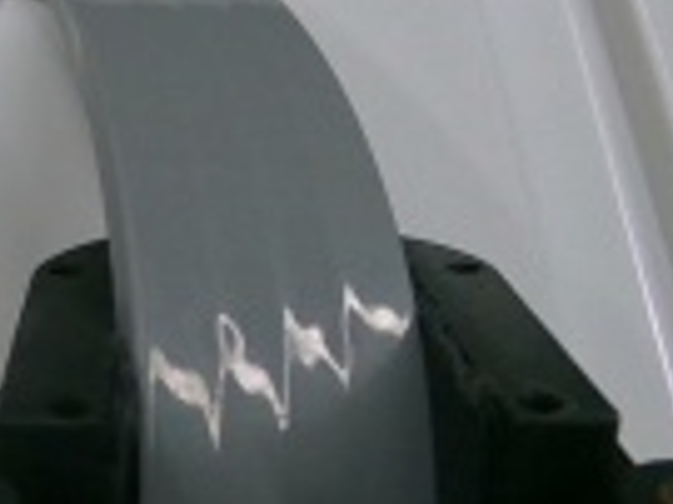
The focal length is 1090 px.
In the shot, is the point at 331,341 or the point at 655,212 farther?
the point at 655,212

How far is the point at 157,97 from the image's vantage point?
92mm

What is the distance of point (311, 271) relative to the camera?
8.6 centimetres

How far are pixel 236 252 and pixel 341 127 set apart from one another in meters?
0.02

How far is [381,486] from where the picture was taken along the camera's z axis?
0.267 feet

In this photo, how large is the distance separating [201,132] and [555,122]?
0.370 ft

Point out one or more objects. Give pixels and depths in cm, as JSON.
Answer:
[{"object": "grey tape handle", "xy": [246, 301], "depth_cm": 8.3}, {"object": "strip", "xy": [261, 476], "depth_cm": 7.8}]

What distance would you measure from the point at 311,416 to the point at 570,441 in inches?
0.71

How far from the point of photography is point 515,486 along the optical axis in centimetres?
7.6

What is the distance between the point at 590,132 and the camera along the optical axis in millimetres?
192

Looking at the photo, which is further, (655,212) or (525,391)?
(655,212)

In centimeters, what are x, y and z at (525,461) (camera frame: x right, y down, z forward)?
(1.2, 1.4, 7.6)

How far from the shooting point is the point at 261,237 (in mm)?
86

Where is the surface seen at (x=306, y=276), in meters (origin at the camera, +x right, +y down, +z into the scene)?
(-0.003, 0.002, 0.085)

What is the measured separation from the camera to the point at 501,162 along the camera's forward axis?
187 millimetres

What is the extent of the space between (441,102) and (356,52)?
0.055ft

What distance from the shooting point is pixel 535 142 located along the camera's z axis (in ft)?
0.62
